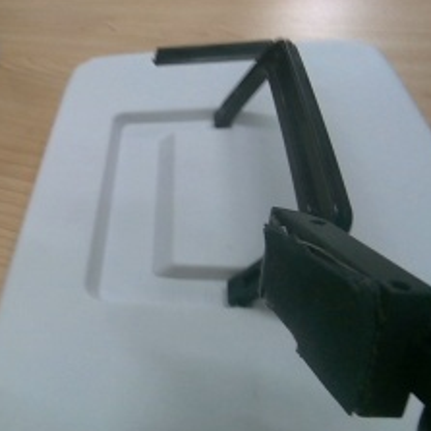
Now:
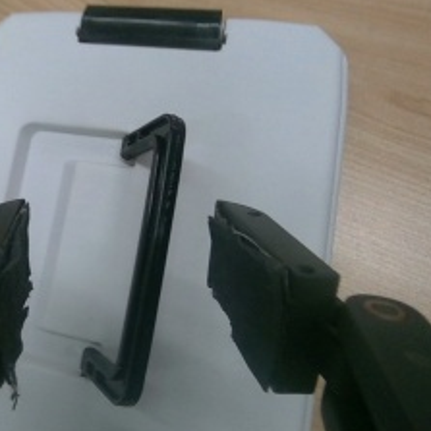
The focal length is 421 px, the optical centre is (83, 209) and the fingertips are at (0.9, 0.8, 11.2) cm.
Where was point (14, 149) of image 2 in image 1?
[109, 132]
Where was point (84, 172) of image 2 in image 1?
[182, 141]
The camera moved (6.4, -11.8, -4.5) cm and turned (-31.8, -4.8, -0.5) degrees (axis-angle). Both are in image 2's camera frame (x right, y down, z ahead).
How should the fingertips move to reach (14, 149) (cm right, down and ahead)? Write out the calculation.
Match in image 1: (109, 132)
Lens distortion: small
Corrected for the turn = (109, 132) rotated by (31.8, 4.8, 0.5) degrees = (162, -175)
Disparity in y = -175 - 149 = -324 px
Pixels from centre = -175 - 209 = -384 px
Depth = (focal length * move down - pixels from centre * move ahead) / disparity = (421 * (-11.8) - (-384) * (-4.5)) / (-324) = (-4967.8 - 1728) / (-324) = -6695.8 / (-324) = 20.7 cm
Right of the camera = (x - centre x) * depth / focal length = (14 - 83) * 20.7 / 421 = -3.4 cm
Down from the camera = (y - centre y) * depth / focal length = (149 - 209) * 20.7 / 421 = -3.0 cm
Offset = (right, down, depth) - fingertips = (-3.4, -3.0, 20.7) - (0.9, 0.8, 11.2) = (-4.3, -3.8, 9.5) cm
If I closed now, would that point be between the fingertips? no
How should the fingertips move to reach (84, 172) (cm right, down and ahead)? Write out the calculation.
Match in image 1: (182, 141)
Lens distortion: small
Corrected for the turn = (182, 141) rotated by (31.8, 4.8, 0.5) degrees = (261, -163)
Disparity in y = -163 - 172 = -335 px
Pixels from centre = -163 - 209 = -372 px
Depth = (focal length * move down - pixels from centre * move ahead) / disparity = (421 * (-11.8) - (-372) * (-4.5)) / (-335) = (-4967.8 - 1674) / (-335) = -6641.8 / (-335) = 19.8 cm
Right of the camera = (x - centre x) * depth / focal length = (84 - 83) * 19.8 / 421 = 0.0 cm
Down from the camera = (y - centre y) * depth / focal length = (172 - 209) * 19.8 / 421 = -1.7 cm
Offset = (right, down, depth) - fingertips = (0.0, -1.7, 19.8) - (0.9, 0.8, 11.2) = (-0.9, -2.5, 8.6) cm
If I closed now, would that point be between the fingertips? no
